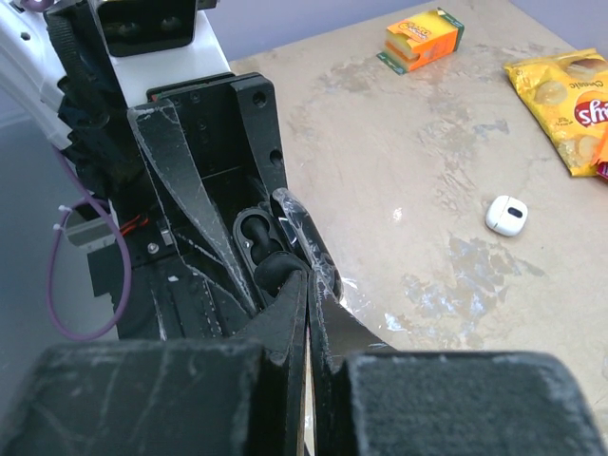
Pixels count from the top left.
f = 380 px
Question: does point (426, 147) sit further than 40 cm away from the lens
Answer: yes

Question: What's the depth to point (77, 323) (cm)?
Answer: around 43.3 cm

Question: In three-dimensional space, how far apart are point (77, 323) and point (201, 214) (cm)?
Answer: around 34.6 cm

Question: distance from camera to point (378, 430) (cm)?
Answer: around 2.9 cm

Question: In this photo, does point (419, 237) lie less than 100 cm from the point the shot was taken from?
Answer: yes

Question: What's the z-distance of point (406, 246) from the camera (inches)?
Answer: around 18.7 in

